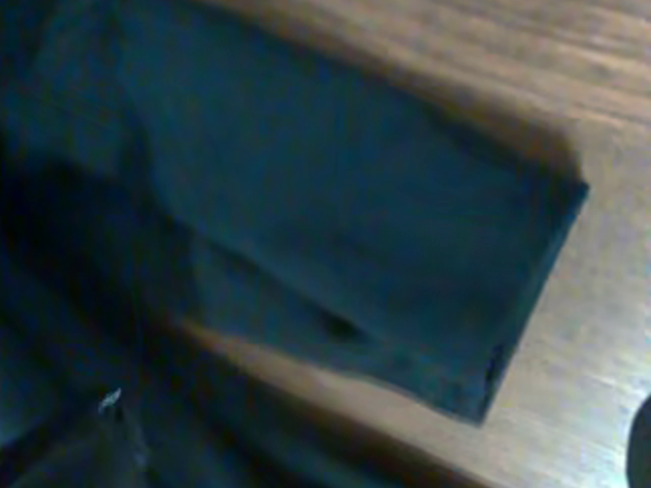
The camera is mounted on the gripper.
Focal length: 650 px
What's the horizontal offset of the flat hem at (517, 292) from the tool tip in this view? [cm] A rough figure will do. 3 cm right.
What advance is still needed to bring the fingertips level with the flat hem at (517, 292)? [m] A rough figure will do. 0.06 m.
